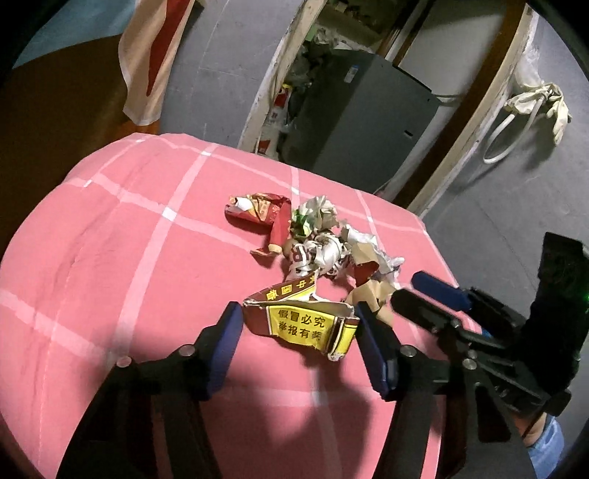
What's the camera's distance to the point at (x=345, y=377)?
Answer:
Looks like 11.8 cm.
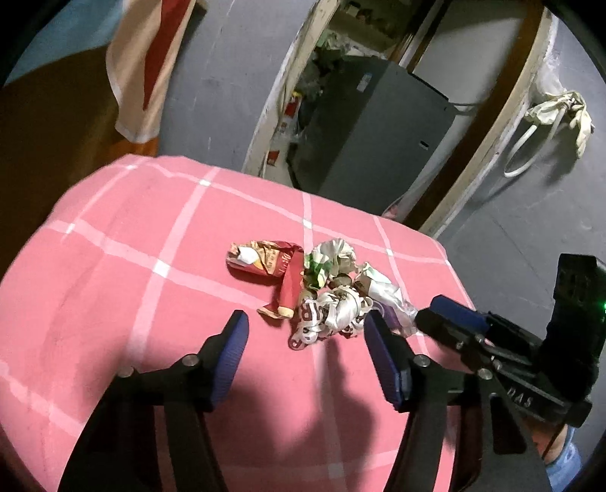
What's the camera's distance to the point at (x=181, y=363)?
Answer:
Looks like 7.2 cm.
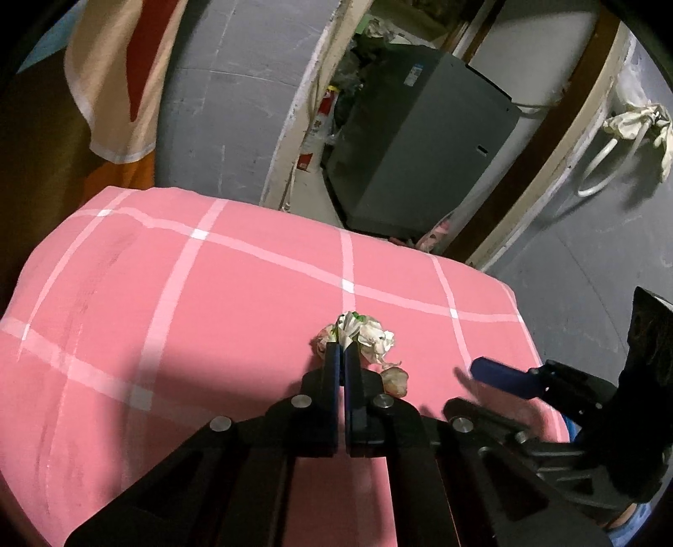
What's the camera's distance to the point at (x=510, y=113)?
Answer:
Looks like 70.3 cm.
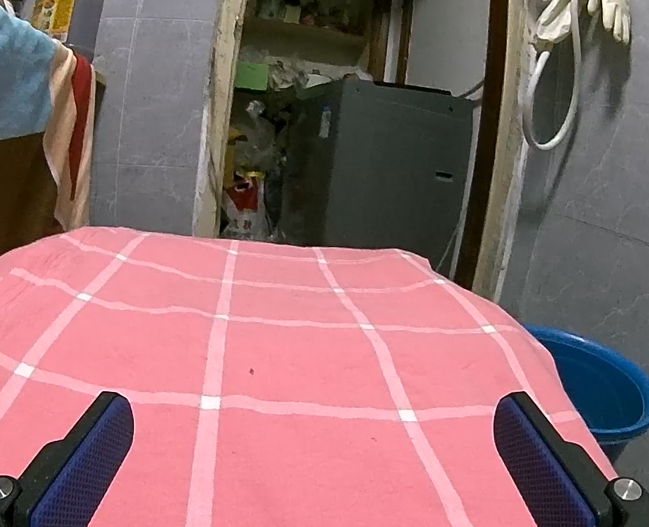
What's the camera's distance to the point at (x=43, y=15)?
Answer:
Looks like 50.4 cm.
